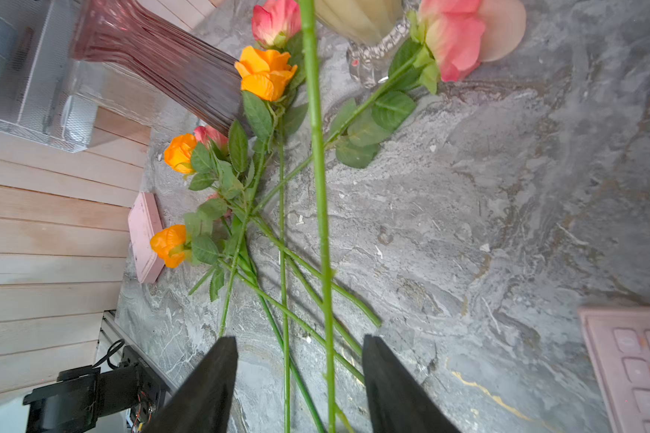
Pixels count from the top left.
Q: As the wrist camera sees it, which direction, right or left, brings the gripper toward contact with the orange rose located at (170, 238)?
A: Left.
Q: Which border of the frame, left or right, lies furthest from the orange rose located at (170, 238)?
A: Right.
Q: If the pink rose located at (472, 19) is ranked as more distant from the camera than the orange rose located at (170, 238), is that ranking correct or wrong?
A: Wrong.
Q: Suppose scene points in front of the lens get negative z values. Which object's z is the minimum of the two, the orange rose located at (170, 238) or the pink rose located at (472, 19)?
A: The orange rose.
